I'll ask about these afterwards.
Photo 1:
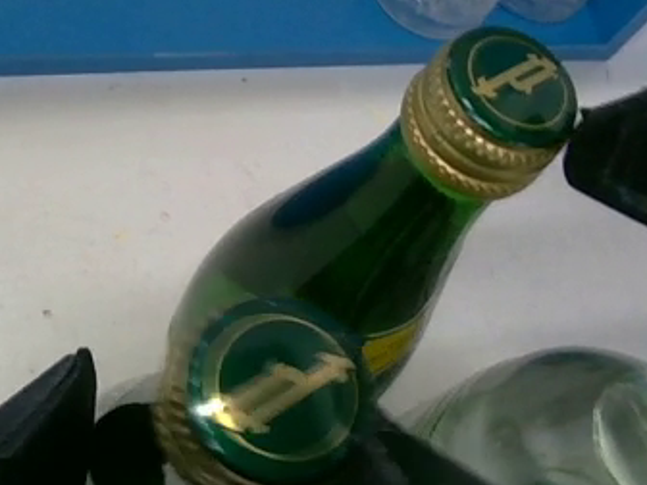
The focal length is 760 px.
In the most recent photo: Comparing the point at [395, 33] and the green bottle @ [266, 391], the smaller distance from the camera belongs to the green bottle @ [266, 391].
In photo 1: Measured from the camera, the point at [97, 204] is 29.6 cm away.
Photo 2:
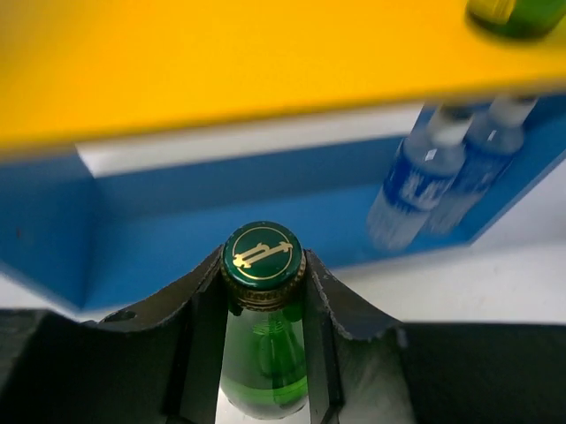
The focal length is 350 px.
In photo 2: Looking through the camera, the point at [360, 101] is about 20.6 cm away.
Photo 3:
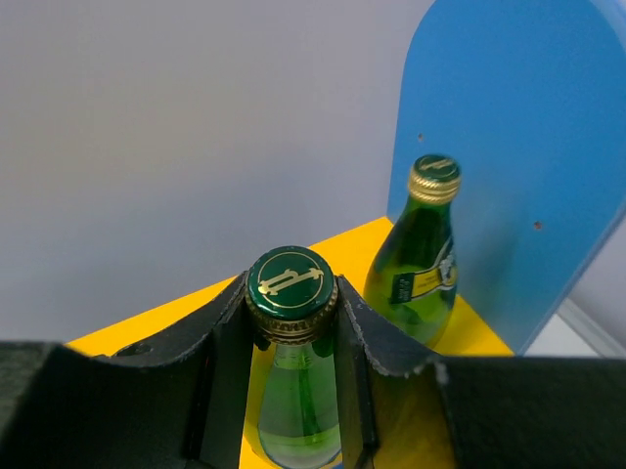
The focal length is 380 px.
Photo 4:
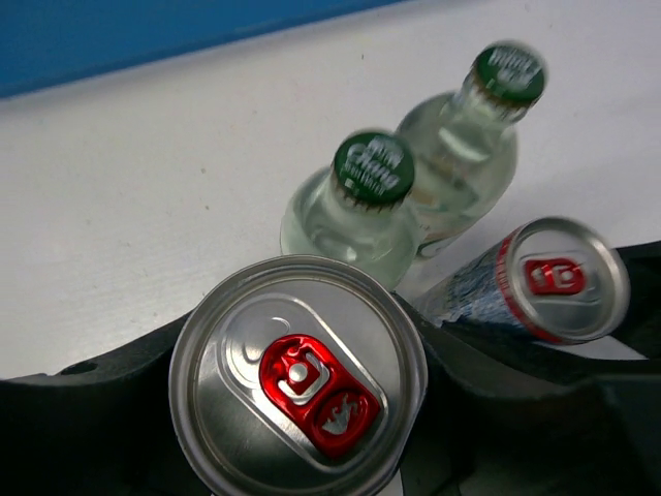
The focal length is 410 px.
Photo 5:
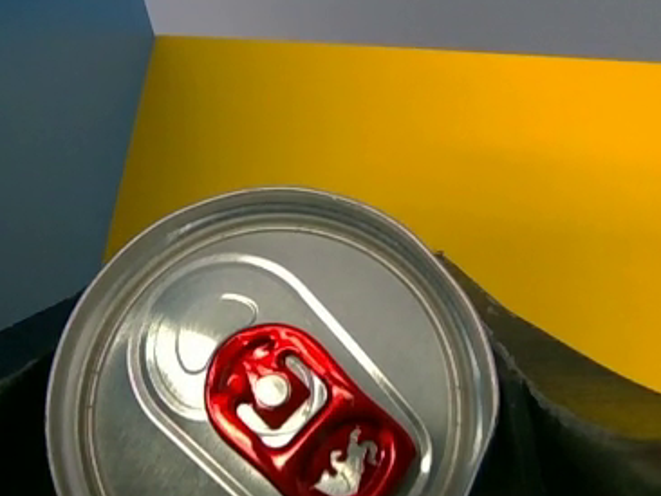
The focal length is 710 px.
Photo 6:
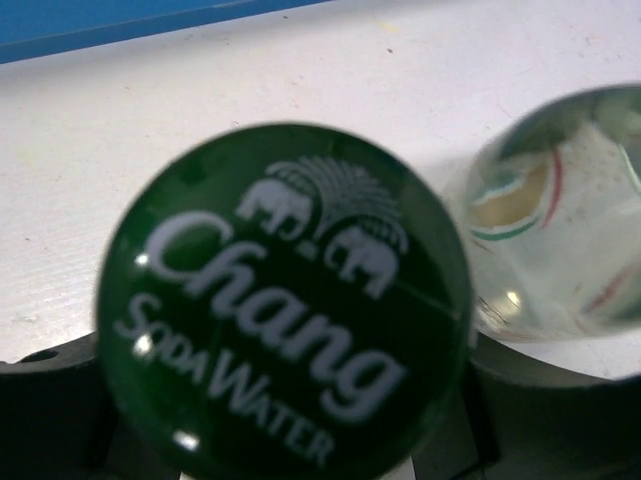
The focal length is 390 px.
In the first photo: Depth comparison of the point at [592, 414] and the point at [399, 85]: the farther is the point at [399, 85].
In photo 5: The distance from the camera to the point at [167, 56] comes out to 26.1 cm.
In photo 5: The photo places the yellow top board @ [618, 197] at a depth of 24.0 cm.
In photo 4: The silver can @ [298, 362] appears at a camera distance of 8.8 cm.
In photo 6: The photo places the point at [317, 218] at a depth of 8.0 cm.
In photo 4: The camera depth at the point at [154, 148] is 30.3 cm.
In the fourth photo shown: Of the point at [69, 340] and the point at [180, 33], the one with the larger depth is the point at [180, 33].
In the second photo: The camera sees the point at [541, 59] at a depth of 22.9 cm.
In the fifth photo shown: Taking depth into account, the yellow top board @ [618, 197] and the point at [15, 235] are 18.8 cm apart.
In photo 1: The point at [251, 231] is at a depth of 17.6 cm.
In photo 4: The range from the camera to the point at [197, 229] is 28.8 cm.
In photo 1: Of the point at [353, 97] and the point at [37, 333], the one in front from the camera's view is the point at [37, 333].
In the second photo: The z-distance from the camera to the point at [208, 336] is 9.9 cm.
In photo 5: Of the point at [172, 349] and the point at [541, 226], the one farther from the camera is the point at [541, 226].
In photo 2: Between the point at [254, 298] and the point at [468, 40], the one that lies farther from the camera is the point at [468, 40].
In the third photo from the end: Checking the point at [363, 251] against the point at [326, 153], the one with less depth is the point at [363, 251].
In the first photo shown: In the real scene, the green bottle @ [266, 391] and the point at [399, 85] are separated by 30.0 cm, point to point.
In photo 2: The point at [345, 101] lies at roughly 20.5 cm from the camera.
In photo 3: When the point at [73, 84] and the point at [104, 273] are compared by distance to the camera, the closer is the point at [73, 84].
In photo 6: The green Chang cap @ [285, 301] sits 7.4 cm from the camera.
